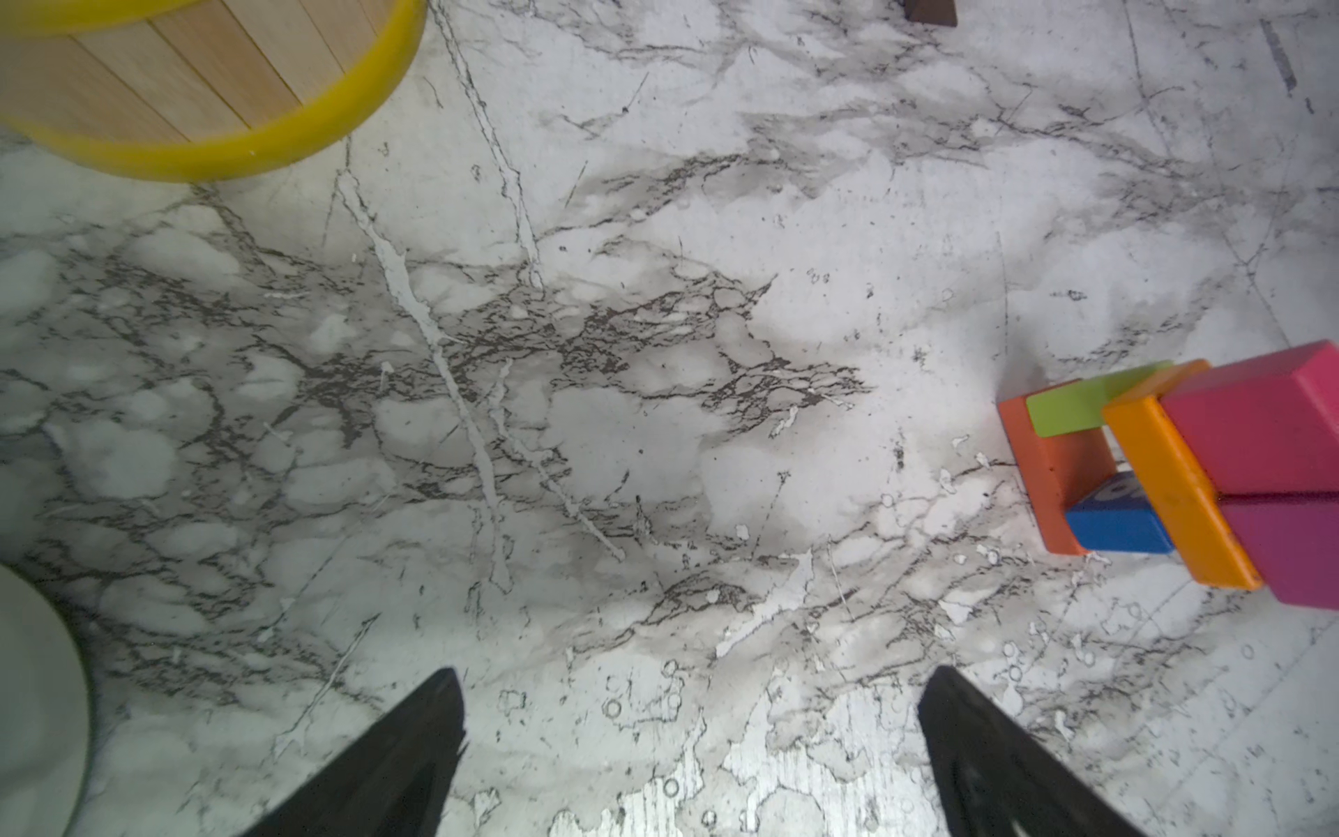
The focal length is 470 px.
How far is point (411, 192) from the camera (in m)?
0.18
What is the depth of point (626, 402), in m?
0.17
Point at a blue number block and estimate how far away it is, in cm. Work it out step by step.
Location: (1113, 518)
Endpoints: (1083, 546), (1152, 508)
Span in pixels = √((1152 − 1083)² + (546 − 508)²) = 79 px
Actual span ≈ 2.7 cm
Depth = focal length × actual span ÷ span in pixels = 470 × 2.7 ÷ 79 = 16.1 cm
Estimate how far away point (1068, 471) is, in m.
0.18
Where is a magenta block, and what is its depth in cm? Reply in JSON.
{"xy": [1229, 405], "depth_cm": 12.1}
